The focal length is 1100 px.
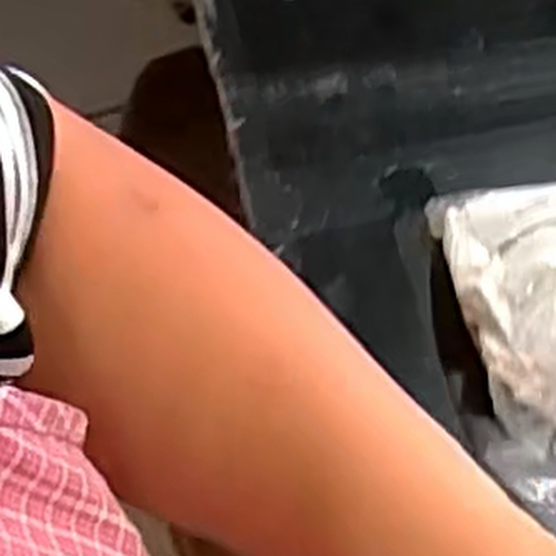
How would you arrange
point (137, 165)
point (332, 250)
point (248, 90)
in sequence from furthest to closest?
point (248, 90) > point (332, 250) > point (137, 165)

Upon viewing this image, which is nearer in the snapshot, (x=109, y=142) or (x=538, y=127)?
(x=109, y=142)

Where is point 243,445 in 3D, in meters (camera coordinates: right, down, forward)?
(-0.010, 0.054, 0.366)

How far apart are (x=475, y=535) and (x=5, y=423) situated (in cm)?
16.5

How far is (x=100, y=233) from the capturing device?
14.21 inches

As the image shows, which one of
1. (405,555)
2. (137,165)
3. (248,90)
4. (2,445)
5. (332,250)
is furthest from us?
(248,90)

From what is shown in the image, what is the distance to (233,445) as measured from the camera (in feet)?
1.202

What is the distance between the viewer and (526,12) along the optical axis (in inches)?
24.12

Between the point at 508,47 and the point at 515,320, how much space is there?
195 mm

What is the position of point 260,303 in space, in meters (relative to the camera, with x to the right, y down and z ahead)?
(-0.005, 0.008, 0.370)

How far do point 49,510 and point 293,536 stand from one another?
11.9 cm

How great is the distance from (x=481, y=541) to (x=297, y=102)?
12.94 inches

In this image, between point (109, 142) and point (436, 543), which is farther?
point (109, 142)

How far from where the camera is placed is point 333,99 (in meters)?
0.618

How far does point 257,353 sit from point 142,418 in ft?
0.140

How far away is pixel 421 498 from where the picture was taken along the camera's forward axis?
35.7cm

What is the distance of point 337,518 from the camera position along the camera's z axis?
0.358 metres

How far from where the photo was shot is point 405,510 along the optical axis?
14.00 inches

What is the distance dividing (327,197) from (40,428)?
1.099ft

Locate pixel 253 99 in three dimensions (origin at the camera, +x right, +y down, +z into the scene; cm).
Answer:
(-1.4, -10.2, 62.3)

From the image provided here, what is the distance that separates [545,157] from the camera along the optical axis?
22.64 inches

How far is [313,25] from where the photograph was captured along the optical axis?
638 mm
